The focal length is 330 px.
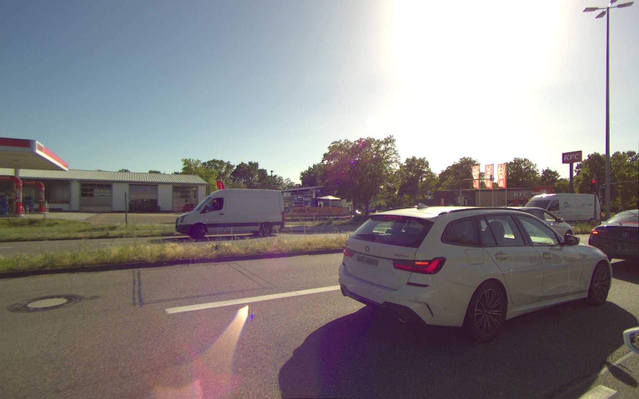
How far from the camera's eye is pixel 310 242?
10.1m

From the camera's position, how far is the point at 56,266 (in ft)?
22.1

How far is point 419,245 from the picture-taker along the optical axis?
3.40 m

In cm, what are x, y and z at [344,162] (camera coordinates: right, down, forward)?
(221, -367, 3203)

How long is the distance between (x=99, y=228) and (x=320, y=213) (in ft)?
68.2

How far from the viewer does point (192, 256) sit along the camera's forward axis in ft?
26.4

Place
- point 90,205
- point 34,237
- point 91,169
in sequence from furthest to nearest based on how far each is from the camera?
point 91,169 → point 90,205 → point 34,237

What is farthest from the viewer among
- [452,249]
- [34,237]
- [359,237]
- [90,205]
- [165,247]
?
[90,205]

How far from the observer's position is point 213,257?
828cm

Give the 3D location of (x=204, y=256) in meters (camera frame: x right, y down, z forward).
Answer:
(-2.93, 1.31, 8.16)

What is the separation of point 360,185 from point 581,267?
90.6 ft

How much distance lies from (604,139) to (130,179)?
5496 centimetres

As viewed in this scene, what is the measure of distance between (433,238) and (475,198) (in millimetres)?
79796

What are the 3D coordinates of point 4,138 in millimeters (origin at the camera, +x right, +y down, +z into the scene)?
(-24408, -4706, 25192)

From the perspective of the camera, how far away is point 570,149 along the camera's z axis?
79.1 m

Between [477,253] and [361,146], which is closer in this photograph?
[477,253]

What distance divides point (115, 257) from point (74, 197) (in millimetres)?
49227

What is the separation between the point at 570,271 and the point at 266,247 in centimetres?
687

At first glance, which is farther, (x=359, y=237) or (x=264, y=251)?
(x=264, y=251)

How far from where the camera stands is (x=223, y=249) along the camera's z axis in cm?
863

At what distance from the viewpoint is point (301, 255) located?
919cm

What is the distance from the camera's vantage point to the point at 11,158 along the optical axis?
102ft

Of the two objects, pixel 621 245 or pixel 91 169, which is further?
pixel 91 169
